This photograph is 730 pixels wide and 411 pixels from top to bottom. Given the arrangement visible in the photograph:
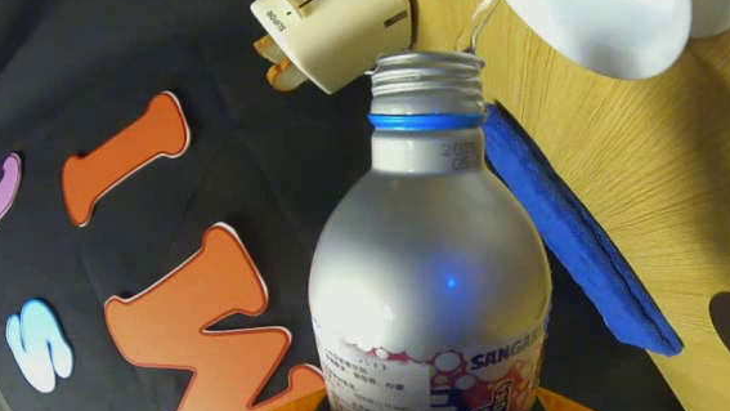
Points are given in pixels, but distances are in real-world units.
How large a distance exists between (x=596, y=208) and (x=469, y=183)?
313 millimetres

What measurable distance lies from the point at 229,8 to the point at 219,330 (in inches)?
22.53

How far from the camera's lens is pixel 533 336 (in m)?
0.087

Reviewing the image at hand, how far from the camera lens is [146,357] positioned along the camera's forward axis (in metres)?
0.577

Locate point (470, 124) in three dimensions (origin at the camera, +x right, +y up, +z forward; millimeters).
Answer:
(24, 21, 91)

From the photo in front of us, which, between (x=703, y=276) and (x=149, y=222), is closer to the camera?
(x=703, y=276)

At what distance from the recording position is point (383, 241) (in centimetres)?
8.7

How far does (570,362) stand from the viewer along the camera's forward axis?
18.01 inches

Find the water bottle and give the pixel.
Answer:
(428, 299)

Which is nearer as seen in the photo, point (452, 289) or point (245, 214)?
point (452, 289)

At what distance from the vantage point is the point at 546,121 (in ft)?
1.083

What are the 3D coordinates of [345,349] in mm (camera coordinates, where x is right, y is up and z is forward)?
(-5, -37, 90)

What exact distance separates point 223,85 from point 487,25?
0.462 meters

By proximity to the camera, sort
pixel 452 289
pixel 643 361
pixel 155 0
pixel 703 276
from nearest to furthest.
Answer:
pixel 452 289
pixel 703 276
pixel 643 361
pixel 155 0

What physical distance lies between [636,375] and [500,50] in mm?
496

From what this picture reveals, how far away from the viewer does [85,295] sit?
0.652 metres

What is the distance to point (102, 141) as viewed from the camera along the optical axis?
626 mm

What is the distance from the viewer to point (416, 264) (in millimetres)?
83
